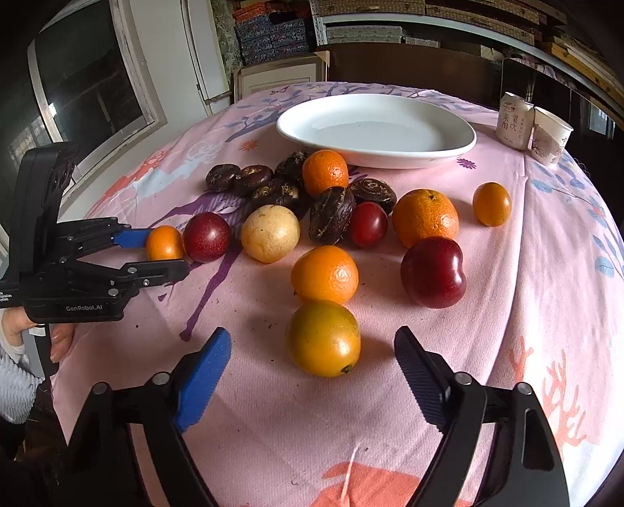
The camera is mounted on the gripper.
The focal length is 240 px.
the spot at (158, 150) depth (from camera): 15 inches
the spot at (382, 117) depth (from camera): 12 inches
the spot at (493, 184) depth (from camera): 6 inches
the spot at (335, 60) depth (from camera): 36 inches
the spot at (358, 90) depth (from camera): 18 inches
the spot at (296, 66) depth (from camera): 38 inches
